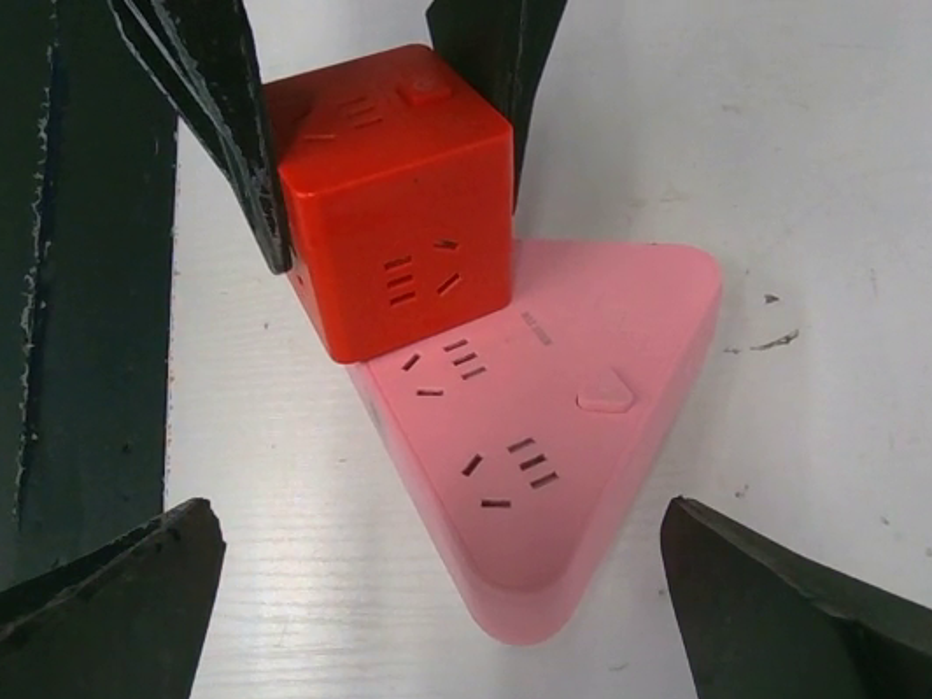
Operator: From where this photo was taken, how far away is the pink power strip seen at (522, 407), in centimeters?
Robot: approximately 20.6 centimeters
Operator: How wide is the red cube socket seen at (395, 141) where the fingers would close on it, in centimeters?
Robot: approximately 6.0 centimeters
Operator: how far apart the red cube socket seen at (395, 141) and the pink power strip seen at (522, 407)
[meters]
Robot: approximately 0.076 meters
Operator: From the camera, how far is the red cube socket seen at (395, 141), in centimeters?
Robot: approximately 18.8 centimeters
